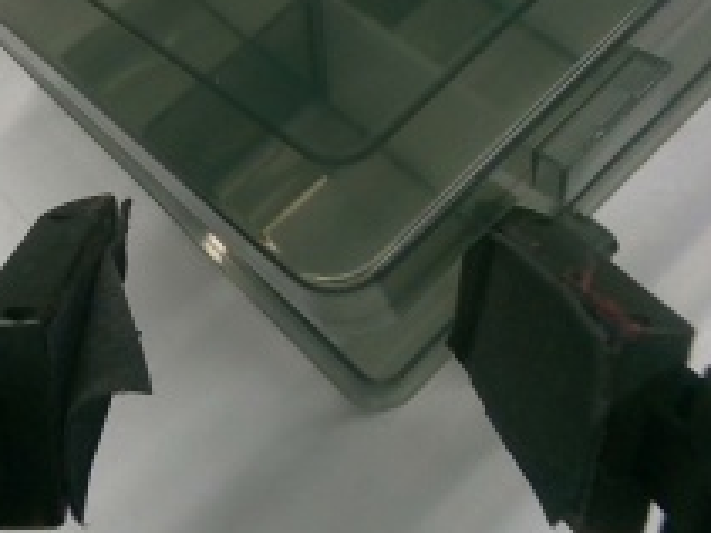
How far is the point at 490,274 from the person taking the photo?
0.329 feet

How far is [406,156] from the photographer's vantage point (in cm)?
12.4

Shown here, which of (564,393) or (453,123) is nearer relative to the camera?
(564,393)

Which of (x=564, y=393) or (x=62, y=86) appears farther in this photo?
(x=62, y=86)

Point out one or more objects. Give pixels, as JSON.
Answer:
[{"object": "lid", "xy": [382, 18]}]

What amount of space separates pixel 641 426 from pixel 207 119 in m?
0.084

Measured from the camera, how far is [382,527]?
14.7 cm

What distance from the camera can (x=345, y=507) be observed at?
14.8 centimetres

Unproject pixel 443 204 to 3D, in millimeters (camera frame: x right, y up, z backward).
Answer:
(13, 10, -118)

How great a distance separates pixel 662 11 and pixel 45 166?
136 mm

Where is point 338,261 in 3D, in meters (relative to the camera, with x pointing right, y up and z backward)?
(-0.003, 0.001, -0.114)

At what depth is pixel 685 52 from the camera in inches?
5.08

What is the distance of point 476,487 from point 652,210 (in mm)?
70

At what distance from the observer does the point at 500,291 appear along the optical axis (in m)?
0.095

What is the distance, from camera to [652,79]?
0.125 metres

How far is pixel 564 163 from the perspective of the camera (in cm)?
11.9

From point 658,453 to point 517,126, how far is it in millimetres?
59
